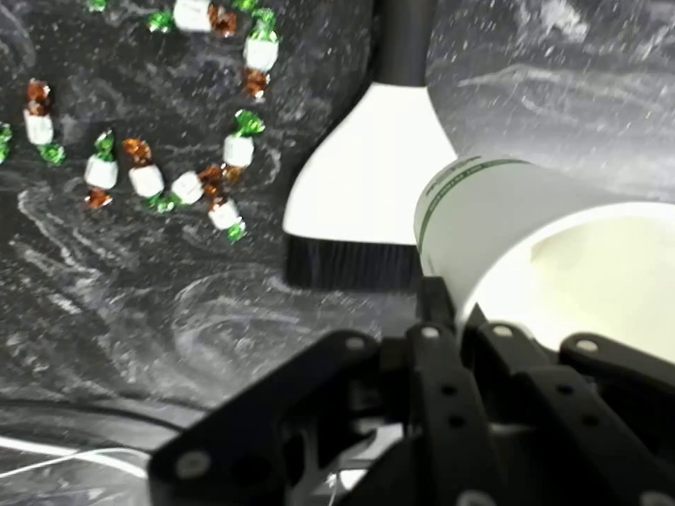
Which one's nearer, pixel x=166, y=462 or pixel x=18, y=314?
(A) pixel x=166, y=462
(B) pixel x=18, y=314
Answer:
(A)
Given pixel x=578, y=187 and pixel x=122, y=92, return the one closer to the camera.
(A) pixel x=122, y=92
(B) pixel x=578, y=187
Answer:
(B)
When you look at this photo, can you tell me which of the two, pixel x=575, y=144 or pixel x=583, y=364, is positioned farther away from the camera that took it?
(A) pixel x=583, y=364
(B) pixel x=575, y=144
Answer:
(B)
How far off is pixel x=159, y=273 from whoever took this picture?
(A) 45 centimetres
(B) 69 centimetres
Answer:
(A)
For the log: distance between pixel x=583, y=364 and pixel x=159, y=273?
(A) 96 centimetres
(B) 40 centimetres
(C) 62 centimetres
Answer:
(B)
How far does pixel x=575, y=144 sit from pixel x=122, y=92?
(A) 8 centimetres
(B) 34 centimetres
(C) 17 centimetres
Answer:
(B)
